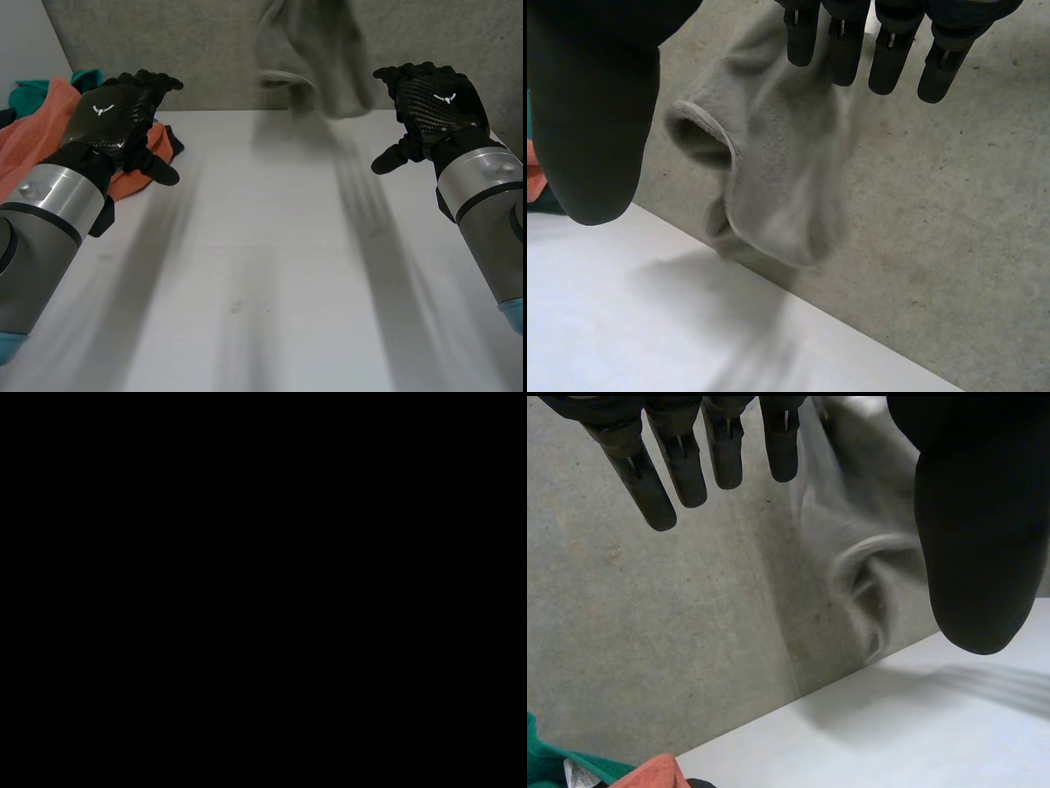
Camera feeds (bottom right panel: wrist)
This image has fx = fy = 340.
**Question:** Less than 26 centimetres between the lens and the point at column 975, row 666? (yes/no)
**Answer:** no

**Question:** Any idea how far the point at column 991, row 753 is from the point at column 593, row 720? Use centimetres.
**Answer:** roughly 63.1 centimetres

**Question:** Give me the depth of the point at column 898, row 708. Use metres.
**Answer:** roughly 0.535 metres

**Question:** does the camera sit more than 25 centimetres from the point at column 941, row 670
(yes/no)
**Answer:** yes

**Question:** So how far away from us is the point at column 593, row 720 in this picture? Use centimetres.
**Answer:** roughly 60.6 centimetres

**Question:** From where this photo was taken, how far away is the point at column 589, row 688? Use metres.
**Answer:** roughly 0.606 metres

